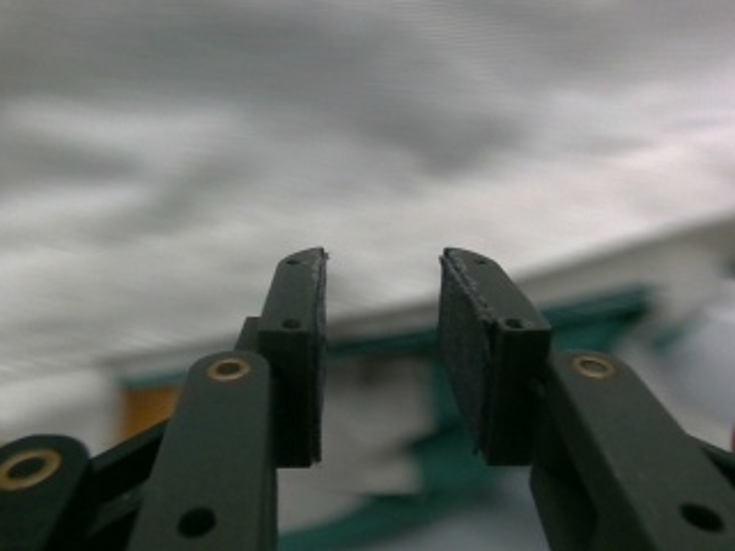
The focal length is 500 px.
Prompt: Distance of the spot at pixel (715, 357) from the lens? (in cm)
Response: around 24.2 cm

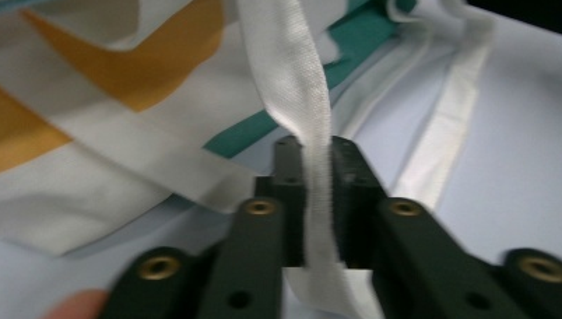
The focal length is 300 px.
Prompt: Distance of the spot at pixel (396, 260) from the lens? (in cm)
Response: around 6.0 cm

